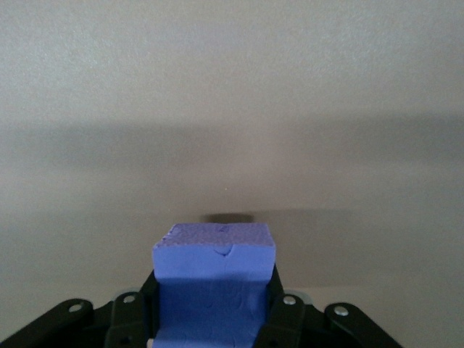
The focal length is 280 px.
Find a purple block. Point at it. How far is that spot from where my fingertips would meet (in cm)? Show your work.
Where the fingertips would meet: pixel (216, 283), depth ≈ 16.4 cm
Purple block: pixel (213, 267), depth ≈ 12.9 cm
Forward = object depth - fingertip depth = 12.9 - 16.4 = -3.5 cm
Right of the fingertips ≈ 0.1 cm
Down from the fingertips ≈ -2.1 cm
Distance = √(forward² + right² + down²) = √((-3.5)² + 0.1² + (-2.1)²) = 4.1 cm
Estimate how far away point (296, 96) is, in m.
0.176
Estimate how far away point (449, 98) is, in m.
0.171
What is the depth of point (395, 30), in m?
0.162
